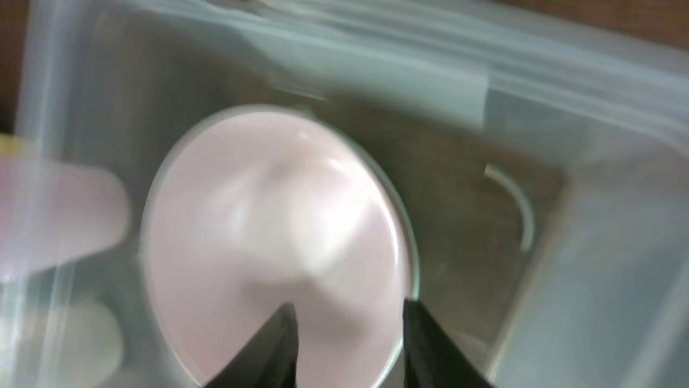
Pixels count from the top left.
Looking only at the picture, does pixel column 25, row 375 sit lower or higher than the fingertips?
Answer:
Lower
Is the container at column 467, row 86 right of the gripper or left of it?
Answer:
Right
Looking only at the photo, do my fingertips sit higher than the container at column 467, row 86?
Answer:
No
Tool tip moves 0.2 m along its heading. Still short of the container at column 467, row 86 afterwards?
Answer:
No
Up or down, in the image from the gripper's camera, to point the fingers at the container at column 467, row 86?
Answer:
Up
